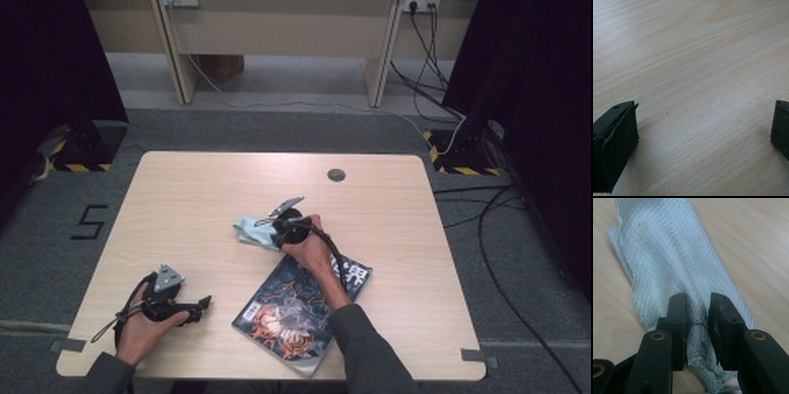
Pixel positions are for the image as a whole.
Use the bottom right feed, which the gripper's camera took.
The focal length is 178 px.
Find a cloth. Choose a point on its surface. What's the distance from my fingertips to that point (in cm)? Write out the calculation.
Where the fingertips would meet: pixel (695, 306), depth ≈ 11.2 cm
Cloth: pixel (680, 259), depth ≈ 11.0 cm
Ahead = object depth − fingertip depth = 11.0 − 11.2 = -0.2 cm
Right of the fingertips ≈ -0.9 cm
Down from the fingertips ≈ -2.9 cm
Total distance = √(ahead² + right² + down²) = √((-0.2)² + (-0.9)² + (-2.9)²) = 3.0 cm
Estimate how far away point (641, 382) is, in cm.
4.9
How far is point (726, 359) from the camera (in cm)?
7.5
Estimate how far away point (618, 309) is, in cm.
11.8
